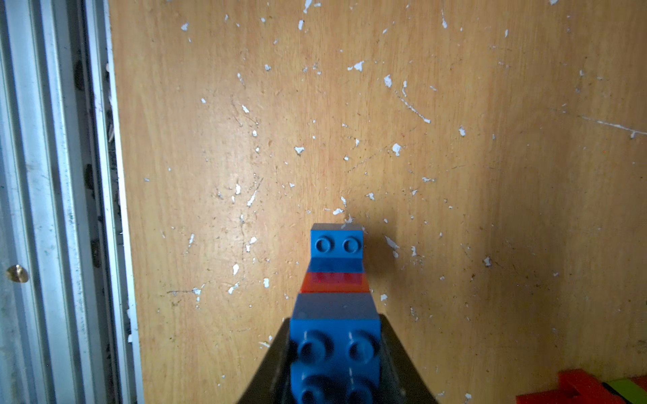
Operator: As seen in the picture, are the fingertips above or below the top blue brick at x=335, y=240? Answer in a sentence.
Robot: The fingertips appear below the top blue brick at x=335, y=240 in the picture.
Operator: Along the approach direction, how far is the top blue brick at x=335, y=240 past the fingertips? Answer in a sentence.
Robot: To be level with the top blue brick at x=335, y=240, the gripper must still advance 1.7 inches.
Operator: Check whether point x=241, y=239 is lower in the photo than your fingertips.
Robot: No.
